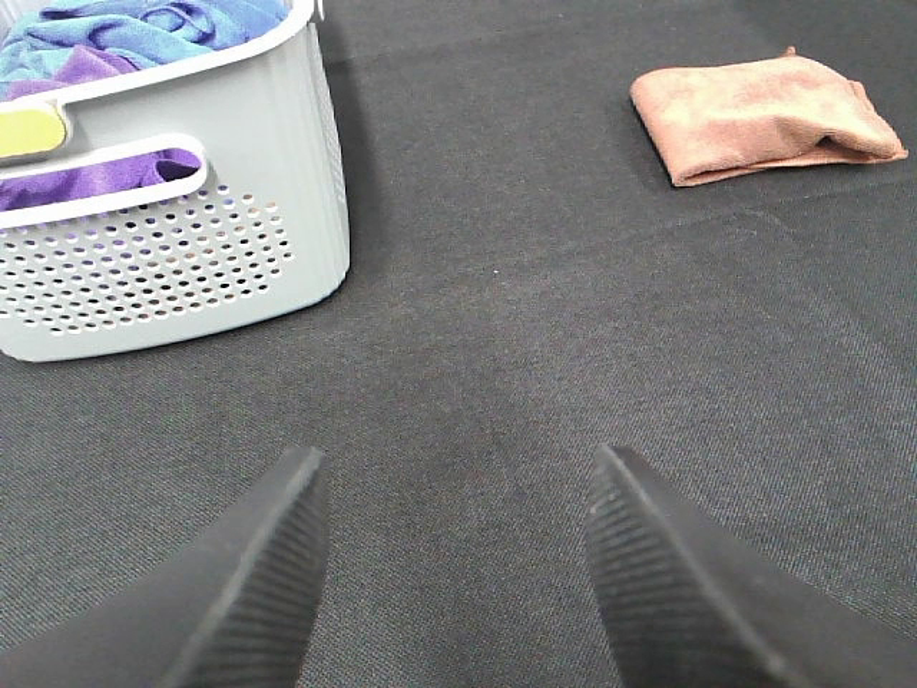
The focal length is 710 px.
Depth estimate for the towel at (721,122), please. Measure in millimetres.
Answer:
535 mm.
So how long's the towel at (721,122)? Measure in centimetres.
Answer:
17.8 cm.
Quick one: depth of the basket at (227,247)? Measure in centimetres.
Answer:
40.5 cm.
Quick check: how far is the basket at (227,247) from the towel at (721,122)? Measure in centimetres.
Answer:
37.0 cm.
